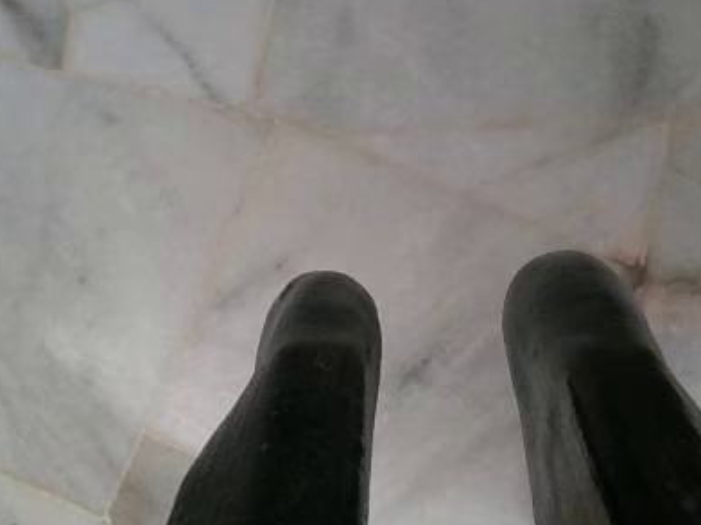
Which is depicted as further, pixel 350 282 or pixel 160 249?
pixel 160 249

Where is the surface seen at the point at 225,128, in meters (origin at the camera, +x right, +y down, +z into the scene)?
(-0.120, -0.129, 0.704)

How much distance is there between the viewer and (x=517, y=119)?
653 mm

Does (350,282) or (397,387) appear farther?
(397,387)

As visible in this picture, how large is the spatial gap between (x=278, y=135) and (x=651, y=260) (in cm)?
36.0

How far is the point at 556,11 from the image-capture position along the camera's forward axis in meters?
0.653

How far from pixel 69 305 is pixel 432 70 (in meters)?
0.419

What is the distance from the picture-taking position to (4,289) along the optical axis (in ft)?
2.423

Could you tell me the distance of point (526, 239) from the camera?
2.107 ft

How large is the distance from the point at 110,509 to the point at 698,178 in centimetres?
62.9

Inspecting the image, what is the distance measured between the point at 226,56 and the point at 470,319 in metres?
0.343

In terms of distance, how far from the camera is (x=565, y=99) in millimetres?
646

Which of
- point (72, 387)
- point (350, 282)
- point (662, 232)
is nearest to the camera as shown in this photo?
point (350, 282)

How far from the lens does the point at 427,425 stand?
638 mm

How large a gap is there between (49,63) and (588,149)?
1.751 ft

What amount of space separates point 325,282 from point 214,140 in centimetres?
62.6

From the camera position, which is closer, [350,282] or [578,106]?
[350,282]

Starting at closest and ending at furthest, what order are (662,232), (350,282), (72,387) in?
(350,282)
(662,232)
(72,387)

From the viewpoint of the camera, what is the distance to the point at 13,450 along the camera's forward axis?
72.6cm

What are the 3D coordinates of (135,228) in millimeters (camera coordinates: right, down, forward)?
(-208, -33, 717)

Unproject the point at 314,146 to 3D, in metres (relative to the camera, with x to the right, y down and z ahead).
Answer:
(-0.033, -0.109, 0.686)

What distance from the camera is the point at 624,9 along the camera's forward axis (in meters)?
0.642

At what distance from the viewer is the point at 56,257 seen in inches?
28.77
